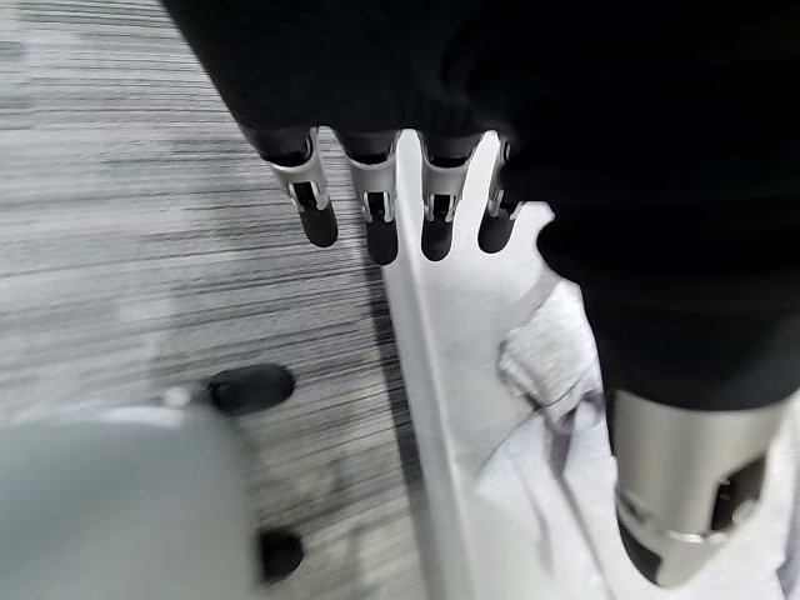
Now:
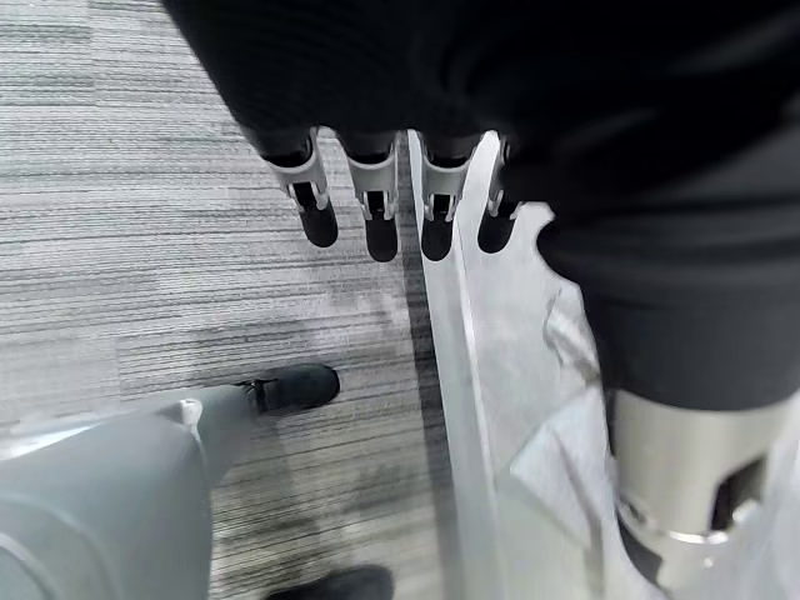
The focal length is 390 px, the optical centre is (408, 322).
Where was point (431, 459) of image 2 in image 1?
[401, 455]
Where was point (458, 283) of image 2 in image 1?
[421, 321]
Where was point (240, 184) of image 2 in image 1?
[197, 204]
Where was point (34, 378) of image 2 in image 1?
[1, 415]
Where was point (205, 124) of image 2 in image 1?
[155, 143]
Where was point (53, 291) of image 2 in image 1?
[10, 327]
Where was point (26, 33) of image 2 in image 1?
out of view
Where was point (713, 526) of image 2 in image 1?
on the gripper
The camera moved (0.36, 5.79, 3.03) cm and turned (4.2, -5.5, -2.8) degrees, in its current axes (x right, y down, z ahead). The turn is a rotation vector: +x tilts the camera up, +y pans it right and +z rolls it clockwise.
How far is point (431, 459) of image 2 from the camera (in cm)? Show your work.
Same point in image 1: (401, 455)
Lens distortion: small
With the camera's turn undone = (401, 455) rotated by (-4.2, 5.5, 2.8) degrees = (431, 489)
Disparity in y = 489 − 459 = 30 px
Pixels from centre = 489 − 322 = 167 px
Depth = (focal length × move down − pixels from centre × move ahead) / disparity = (390 × 5.79 − 167 × 3.03) / 30 = (2258.1 − 506.01) / 30 = 1752.09 / 30 = 58.4 cm
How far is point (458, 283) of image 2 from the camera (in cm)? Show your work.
Same point in image 1: (421, 321)
Lens distortion: small
With the camera's turn undone = (421, 321) rotated by (-4.2, 5.5, 2.8) degrees = (458, 351)
Disparity in y = 351 − 283 = 68 px
Pixels from centre = 351 − 322 = 29 px
Depth = (focal length × move down − pixels from centre × move ahead) / disparity = (390 × 5.79 − 29 × 3.03) / 68 = (2258.1 − 87.87) / 68 = 2170.23 / 68 = 31.9 cm
